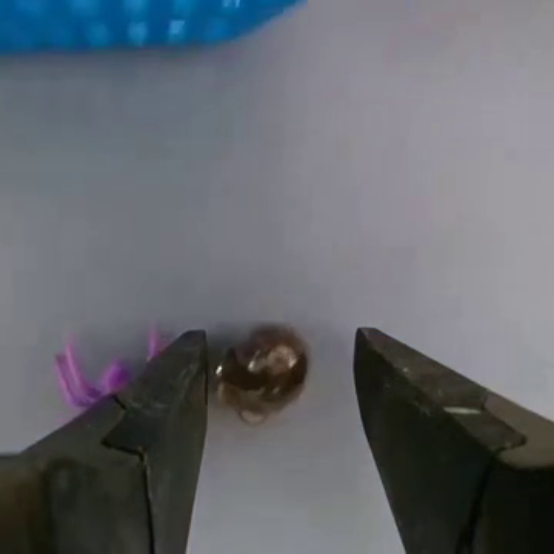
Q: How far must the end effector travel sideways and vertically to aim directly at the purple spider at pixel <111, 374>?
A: left: 1.4 inches / down: 0.1 inches
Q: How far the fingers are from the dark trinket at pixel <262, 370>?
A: 0.3 inches
